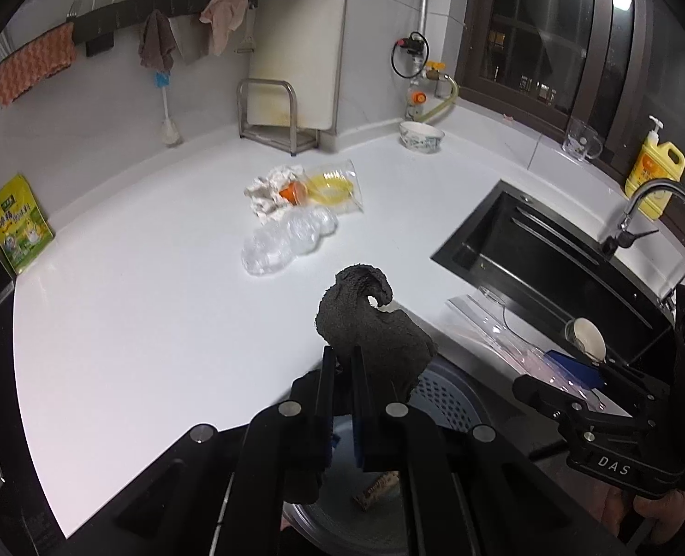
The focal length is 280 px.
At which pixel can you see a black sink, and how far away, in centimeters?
[550, 260], 56.1 centimeters

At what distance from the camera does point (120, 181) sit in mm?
454

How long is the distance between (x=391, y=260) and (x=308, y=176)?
0.24 metres

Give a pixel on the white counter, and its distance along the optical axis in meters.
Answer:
(135,274), 0.312 meters

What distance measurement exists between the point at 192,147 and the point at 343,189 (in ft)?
1.36

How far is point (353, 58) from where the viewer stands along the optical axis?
465 millimetres

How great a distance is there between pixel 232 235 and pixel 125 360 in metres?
0.22

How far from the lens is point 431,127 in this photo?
25.70 inches

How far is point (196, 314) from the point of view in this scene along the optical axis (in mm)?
281

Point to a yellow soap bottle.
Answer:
(656, 172)

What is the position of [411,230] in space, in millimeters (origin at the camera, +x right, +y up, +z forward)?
(103, 72, 413)

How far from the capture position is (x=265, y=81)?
1.578 ft

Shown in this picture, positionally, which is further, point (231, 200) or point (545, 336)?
point (231, 200)

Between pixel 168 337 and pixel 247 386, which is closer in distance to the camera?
pixel 247 386

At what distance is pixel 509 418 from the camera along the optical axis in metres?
0.29

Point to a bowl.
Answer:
(422, 137)

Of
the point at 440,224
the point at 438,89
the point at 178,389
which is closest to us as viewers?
the point at 178,389

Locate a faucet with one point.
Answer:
[632,201]

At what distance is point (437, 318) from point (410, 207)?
0.23 m

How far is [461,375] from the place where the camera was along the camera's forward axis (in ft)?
1.05

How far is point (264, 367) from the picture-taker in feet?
0.82

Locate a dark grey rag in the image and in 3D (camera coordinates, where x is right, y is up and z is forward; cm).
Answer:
(372,329), at (1.4, -2.3, 12.5)

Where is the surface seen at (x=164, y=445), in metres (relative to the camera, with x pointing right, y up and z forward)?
(-0.159, -0.148, 0.182)
